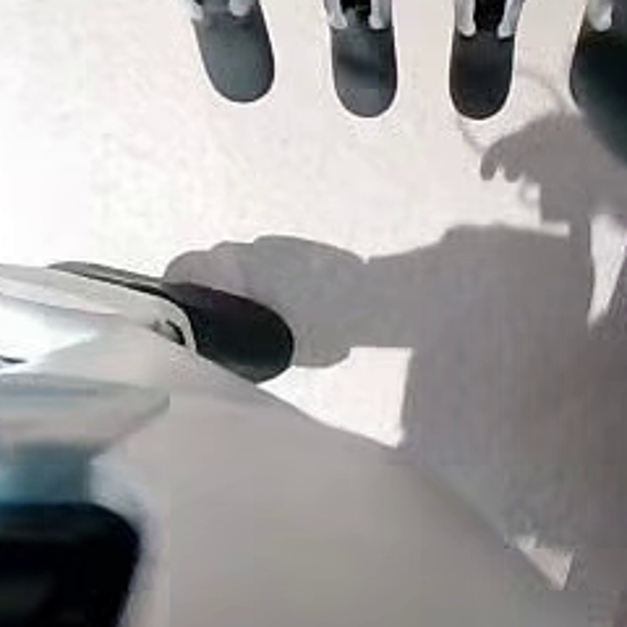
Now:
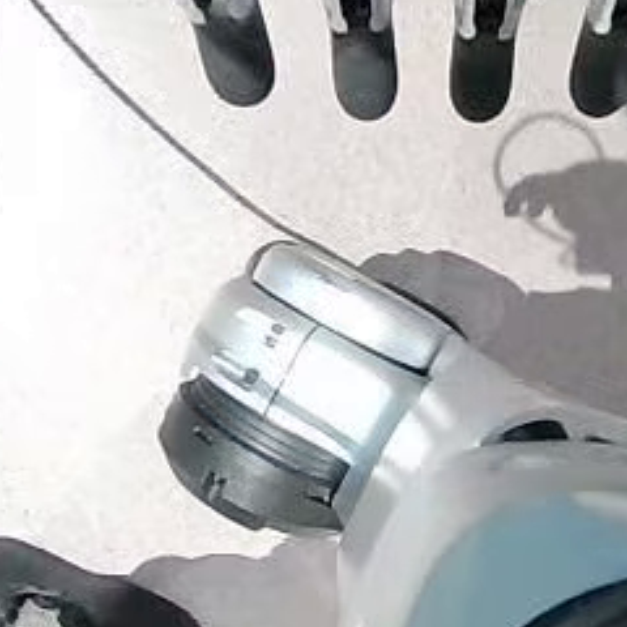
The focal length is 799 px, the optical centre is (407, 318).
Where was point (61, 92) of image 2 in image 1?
out of view
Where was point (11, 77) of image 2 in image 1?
out of view
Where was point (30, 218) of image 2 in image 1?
out of view
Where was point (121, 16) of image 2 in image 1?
out of view
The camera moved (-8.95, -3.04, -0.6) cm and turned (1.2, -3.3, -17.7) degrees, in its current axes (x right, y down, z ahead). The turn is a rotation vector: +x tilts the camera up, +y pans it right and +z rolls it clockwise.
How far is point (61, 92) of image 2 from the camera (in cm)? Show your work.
Same point in image 1: out of view, so can't triangulate
Depth by eye ~ 56.0 cm
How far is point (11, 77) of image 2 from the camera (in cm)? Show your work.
Same point in image 1: out of view, so can't triangulate
Depth by eye ~ 55.3 cm
